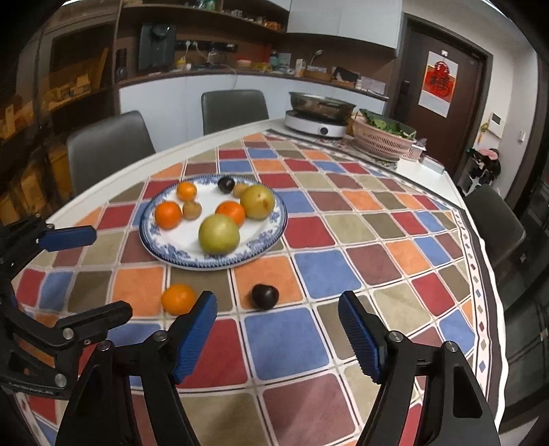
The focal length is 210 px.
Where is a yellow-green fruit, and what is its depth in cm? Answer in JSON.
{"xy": [218, 233], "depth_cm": 21.9}
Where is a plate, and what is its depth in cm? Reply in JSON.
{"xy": [176, 246], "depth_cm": 24.1}
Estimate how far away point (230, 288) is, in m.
0.217
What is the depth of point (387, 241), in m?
0.305
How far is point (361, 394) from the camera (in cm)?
14.3
